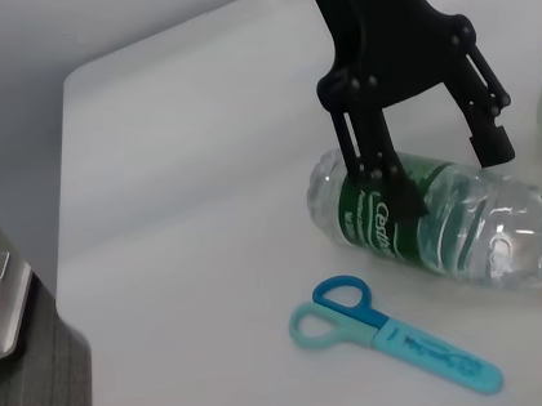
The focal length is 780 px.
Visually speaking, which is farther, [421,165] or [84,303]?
[84,303]

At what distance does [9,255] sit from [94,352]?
1.449 meters

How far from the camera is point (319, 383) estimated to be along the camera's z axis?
40.8 cm

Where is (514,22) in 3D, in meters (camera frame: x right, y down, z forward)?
(0.193, -0.143, 0.610)

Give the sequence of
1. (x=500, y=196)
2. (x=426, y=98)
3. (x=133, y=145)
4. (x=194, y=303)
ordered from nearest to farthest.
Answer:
(x=500, y=196), (x=194, y=303), (x=426, y=98), (x=133, y=145)

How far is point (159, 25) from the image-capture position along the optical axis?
850 mm

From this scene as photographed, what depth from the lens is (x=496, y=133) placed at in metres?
0.423

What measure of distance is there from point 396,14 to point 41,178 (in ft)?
2.113

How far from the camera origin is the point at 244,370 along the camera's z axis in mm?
433

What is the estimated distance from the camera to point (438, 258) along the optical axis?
0.399 metres

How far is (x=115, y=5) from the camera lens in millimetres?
826

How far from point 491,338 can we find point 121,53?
1.858ft

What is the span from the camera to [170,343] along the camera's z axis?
0.470m

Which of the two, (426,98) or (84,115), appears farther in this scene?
(84,115)

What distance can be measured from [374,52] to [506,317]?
15.1 cm

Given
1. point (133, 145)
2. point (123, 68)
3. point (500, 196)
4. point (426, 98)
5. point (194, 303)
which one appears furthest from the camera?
point (123, 68)

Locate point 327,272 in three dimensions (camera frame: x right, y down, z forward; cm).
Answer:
(3.4, 4.2, 46.8)

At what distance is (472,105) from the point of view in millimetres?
411

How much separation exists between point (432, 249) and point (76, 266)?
0.276 metres

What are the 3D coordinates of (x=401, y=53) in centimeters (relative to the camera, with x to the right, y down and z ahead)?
(6.3, -7.2, 36.9)

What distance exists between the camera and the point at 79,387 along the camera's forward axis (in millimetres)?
1586

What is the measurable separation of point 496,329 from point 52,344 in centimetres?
146.4

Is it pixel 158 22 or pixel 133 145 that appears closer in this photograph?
pixel 133 145
